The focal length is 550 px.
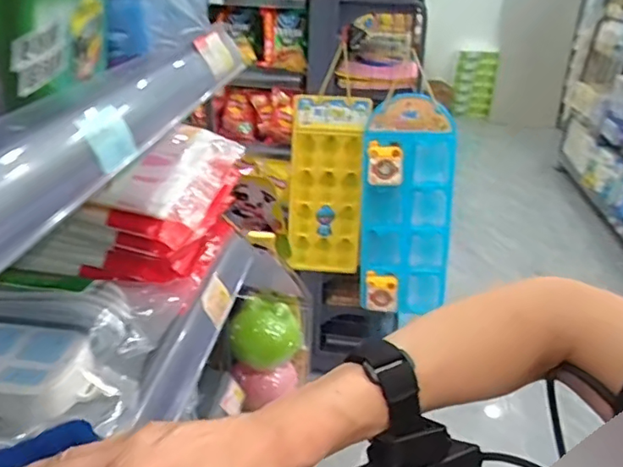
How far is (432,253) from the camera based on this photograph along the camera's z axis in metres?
1.80

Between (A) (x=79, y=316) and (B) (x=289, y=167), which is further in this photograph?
(B) (x=289, y=167)

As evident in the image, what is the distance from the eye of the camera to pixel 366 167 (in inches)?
66.51

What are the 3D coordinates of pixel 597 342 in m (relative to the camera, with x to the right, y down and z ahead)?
(0.156, 0.060, 0.308)

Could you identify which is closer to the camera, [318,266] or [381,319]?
[318,266]

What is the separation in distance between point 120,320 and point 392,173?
1.30 metres

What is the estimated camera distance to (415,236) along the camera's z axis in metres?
1.76

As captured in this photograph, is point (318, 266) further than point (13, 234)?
Yes

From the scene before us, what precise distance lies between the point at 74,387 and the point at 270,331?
41.3 cm

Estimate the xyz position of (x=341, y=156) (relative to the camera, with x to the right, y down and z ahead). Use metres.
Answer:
(0.091, -0.234, 1.680)

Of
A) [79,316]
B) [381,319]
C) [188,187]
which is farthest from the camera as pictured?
[381,319]

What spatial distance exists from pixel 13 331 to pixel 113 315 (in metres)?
0.08

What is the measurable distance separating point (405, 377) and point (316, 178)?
144.1cm

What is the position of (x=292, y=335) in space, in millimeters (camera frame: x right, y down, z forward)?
(-28, 150, 808)

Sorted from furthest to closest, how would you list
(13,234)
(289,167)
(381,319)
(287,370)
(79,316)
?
(381,319), (289,167), (287,370), (79,316), (13,234)

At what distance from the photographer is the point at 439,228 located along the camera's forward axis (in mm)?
1773

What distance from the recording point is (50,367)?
1.294ft

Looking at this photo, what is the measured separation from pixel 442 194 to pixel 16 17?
5.153 ft

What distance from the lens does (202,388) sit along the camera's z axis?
70.4 centimetres

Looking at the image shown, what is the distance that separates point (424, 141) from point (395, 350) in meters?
1.36

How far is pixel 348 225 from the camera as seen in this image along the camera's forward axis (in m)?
1.76

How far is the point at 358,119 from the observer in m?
1.65

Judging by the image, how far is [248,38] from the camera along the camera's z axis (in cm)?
171.2
